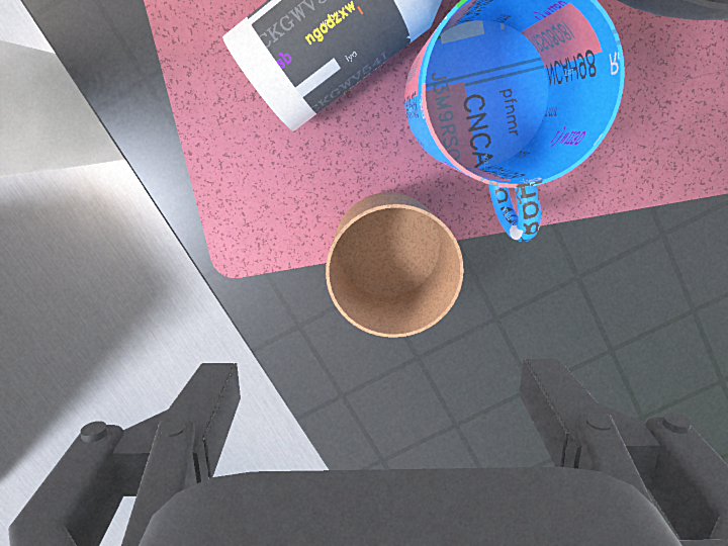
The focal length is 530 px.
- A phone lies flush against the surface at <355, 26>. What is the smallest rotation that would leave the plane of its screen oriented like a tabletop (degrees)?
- around 20 degrees
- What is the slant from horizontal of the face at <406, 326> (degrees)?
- around 89 degrees
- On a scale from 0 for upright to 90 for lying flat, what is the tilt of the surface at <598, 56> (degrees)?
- around 0 degrees
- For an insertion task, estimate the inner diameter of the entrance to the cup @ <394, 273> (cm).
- around 7 cm
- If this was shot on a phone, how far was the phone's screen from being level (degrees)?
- around 15 degrees
